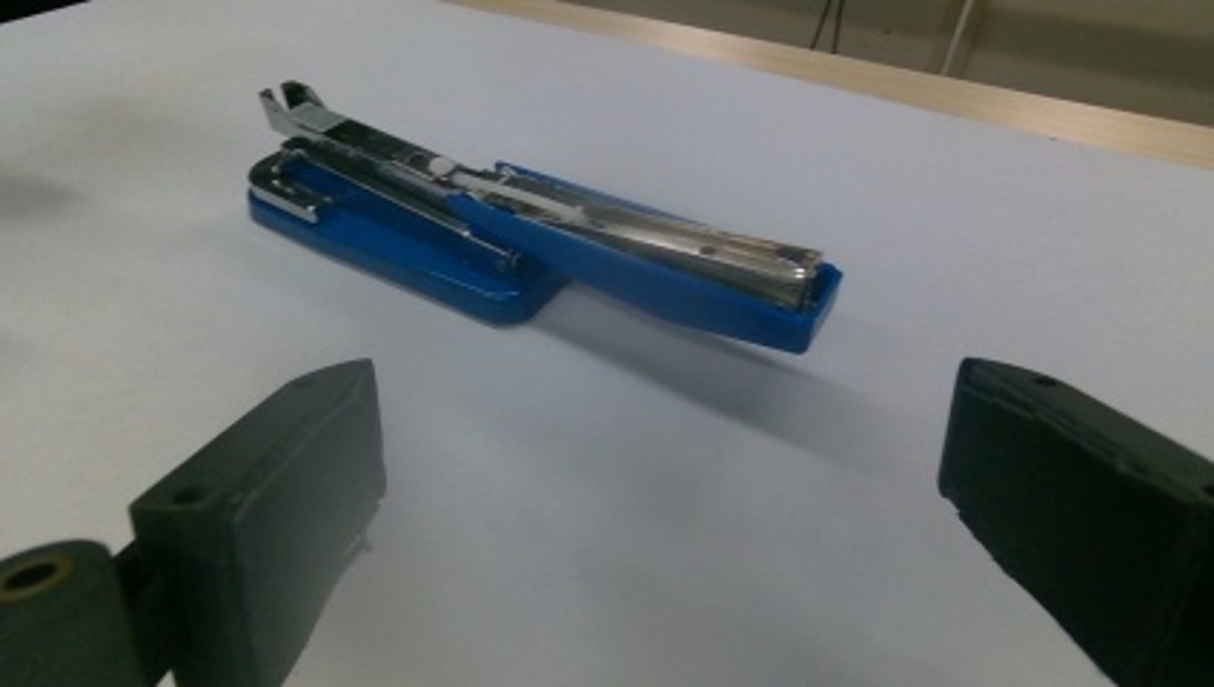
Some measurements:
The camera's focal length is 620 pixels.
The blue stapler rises 0.039 m from the table.
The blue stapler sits 0.187 m from the camera.
